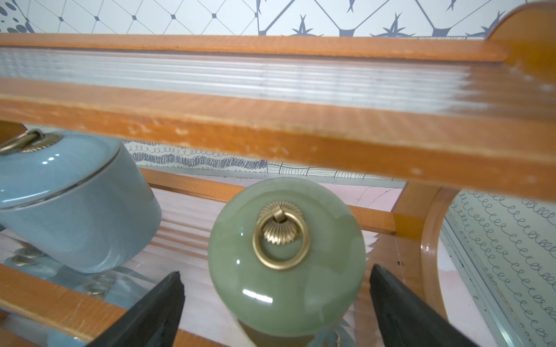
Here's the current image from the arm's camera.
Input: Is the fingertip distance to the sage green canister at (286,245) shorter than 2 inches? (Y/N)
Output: Y
